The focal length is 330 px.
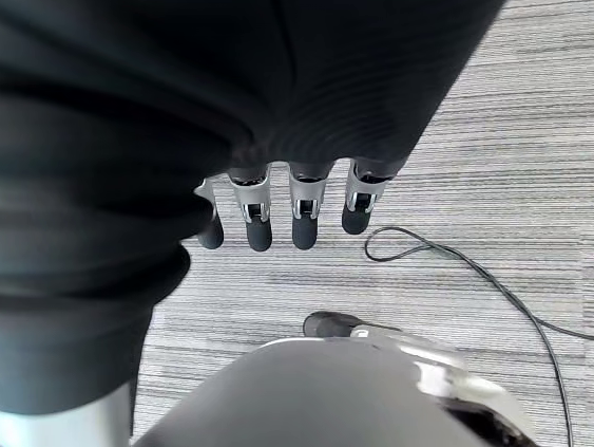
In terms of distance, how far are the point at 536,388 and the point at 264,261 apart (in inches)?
19.45

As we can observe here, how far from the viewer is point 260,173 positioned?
0.427 feet

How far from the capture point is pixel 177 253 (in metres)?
0.074

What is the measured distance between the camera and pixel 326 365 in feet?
0.524

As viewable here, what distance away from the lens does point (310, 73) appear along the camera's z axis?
0.066 meters

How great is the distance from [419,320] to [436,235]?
0.149 metres

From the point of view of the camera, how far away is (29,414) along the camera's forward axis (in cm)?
5.9

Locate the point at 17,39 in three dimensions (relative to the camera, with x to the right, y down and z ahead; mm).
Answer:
(-35, -23, 43)

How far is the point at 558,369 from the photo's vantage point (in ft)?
1.686

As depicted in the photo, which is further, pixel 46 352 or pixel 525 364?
pixel 525 364

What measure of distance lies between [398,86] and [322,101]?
0.054 feet

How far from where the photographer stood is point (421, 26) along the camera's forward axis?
0.197 ft

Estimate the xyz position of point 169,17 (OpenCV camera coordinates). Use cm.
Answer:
(-1.8, -2.8, 4.8)

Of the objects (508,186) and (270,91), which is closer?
(270,91)

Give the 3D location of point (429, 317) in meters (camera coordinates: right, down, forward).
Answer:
(0.224, 0.159, 0.562)

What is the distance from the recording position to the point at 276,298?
627mm

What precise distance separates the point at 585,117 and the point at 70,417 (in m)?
0.750

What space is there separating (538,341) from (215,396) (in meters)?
0.586

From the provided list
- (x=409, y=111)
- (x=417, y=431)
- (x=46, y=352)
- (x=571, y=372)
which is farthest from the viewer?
(x=571, y=372)

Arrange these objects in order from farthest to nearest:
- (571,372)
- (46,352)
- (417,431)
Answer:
(571,372), (417,431), (46,352)

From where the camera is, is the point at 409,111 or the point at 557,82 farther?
the point at 557,82

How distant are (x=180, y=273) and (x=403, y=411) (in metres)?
0.103

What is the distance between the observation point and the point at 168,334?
0.665 m
